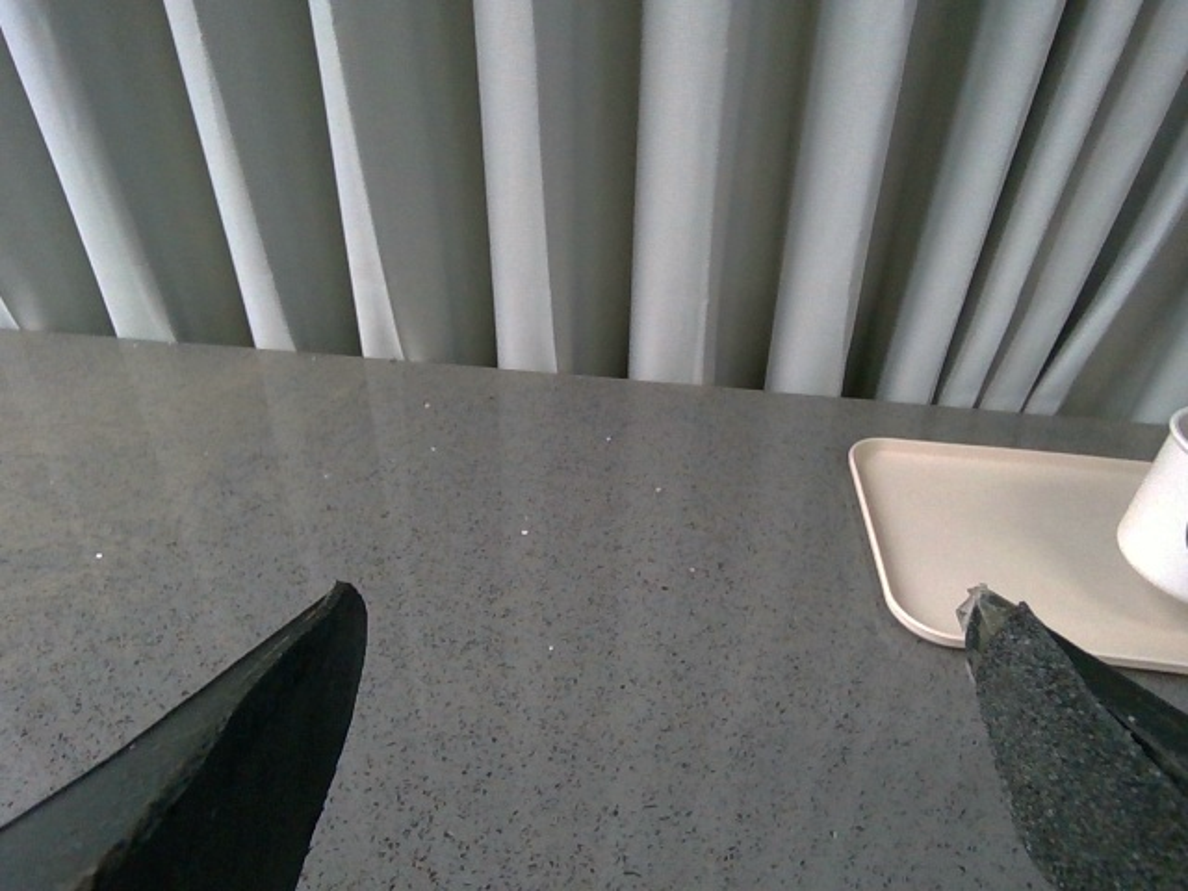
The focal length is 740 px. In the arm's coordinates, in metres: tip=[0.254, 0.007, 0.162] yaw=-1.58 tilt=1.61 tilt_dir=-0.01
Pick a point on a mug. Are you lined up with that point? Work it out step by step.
Mug: at (1153, 529)
Going straight down, the gripper lands: below the image
Gap right in the image ≈ 0.300 m
Gap up in the image ≈ 0.253 m
Image right, in the arm's axes = (cos(yaw), sin(yaw)) = (cos(-1.58), sin(-1.58)) = (-0.009, -1.000)
Image up, in the arm's axes = (-sin(yaw), cos(yaw)) = (1.000, -0.009)
Move = gap right × image right + gap up × image up = 0.300 × (-0.009, -1.000) + 0.253 × (1.000, -0.009) = (0.250, -0.302) m
Target = tip + move = (0.254, 0.007) + (0.250, -0.302) = (0.504, -0.295) m
Distance to move = √(0.250² + (-0.302)²) = 0.392 m
Lined up (within 0.02 m)? 0.392 ≥ 0.02, so no
